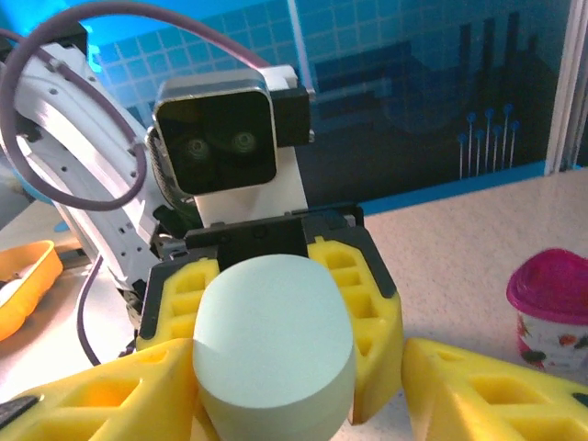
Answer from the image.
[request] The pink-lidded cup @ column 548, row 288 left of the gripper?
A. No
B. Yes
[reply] A
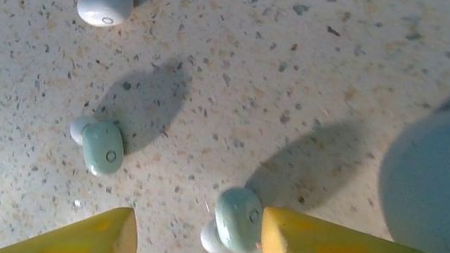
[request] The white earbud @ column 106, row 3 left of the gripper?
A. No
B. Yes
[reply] B
